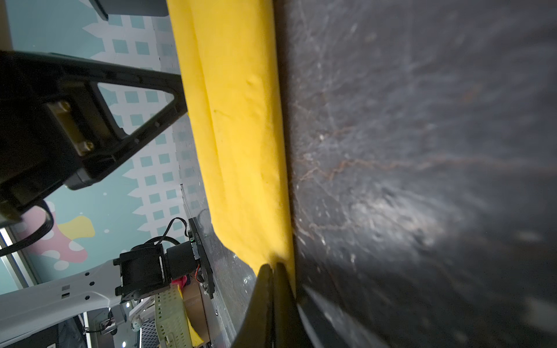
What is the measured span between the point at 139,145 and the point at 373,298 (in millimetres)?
139

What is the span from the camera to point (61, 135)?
10.2 centimetres

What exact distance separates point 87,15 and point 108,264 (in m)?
0.552

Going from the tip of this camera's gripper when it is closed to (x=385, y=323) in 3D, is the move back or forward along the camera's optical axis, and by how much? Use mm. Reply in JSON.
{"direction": "back", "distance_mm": 43}

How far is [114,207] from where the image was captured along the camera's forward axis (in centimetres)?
60.0

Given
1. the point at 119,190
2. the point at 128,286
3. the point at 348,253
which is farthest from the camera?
the point at 119,190

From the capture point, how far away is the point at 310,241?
0.073m

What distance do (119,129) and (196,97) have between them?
65mm

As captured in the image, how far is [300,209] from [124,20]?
2.310ft

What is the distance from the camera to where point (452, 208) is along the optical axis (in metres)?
0.035

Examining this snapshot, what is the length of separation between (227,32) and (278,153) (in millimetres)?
45

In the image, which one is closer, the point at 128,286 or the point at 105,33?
the point at 128,286

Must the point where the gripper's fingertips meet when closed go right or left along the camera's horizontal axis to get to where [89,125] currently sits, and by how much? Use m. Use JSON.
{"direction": "left", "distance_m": 0.104}

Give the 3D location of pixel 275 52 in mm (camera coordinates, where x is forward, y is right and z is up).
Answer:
(64, 0, 35)

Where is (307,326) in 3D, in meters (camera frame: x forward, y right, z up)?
(0.087, 0.015, -0.067)

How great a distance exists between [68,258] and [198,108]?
0.776 m

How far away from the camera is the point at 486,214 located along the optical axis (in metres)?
0.031

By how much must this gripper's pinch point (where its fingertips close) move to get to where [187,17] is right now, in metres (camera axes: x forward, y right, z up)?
(0.005, -0.043, 0.121)

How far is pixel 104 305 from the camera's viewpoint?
31.3cm

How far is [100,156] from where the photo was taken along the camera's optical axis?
4.41 inches

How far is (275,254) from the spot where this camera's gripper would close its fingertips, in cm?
1.3

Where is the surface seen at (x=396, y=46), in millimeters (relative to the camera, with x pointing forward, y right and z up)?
(37, 24, 22)

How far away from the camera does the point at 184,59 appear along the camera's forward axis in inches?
4.29

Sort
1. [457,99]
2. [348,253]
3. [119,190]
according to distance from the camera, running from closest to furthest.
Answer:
[457,99]
[348,253]
[119,190]

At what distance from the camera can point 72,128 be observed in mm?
106

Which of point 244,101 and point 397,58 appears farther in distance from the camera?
point 244,101

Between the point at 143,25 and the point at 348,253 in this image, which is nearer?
the point at 348,253
